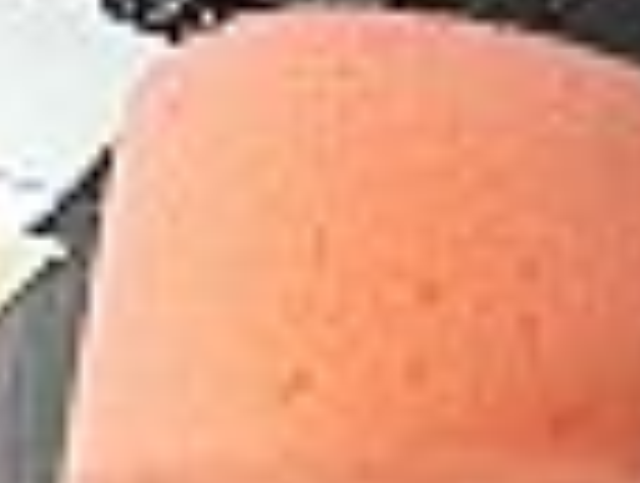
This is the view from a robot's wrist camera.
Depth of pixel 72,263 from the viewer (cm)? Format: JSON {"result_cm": 215}
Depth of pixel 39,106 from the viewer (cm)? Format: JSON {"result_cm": 176}
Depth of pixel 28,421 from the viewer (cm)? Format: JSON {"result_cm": 216}
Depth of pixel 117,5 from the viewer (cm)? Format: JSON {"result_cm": 92}
